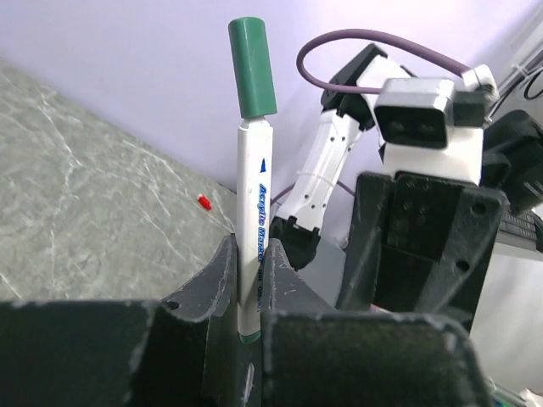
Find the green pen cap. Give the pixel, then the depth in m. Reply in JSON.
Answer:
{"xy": [252, 68], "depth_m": 0.105}

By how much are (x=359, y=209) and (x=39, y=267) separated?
41.1 centimetres

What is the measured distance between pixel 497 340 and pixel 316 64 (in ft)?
3.882

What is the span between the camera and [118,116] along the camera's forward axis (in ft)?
2.561

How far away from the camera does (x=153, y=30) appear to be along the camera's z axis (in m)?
0.681

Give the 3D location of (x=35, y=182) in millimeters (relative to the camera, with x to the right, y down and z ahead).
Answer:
(-363, -35, 507)

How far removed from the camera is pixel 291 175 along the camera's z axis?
2.725 feet

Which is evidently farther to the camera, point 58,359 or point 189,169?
point 189,169

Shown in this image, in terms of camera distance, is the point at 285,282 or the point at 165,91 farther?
the point at 165,91

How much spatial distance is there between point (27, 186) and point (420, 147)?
1.784ft

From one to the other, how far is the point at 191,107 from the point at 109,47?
20.7 centimetres

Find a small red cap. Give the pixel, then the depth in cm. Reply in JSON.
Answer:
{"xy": [204, 201], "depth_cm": 69.2}

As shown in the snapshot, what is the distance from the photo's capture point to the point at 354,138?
0.536 metres

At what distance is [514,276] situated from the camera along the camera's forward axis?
1049 millimetres

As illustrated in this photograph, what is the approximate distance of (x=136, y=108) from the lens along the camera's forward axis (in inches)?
30.25

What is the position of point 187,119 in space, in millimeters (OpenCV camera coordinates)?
(-193, -200, 774)

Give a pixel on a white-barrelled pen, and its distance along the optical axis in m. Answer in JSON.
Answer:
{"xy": [253, 195], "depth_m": 0.110}

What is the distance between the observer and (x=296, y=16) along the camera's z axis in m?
0.653

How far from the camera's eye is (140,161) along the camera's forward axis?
2.273ft

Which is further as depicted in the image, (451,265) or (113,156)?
(113,156)
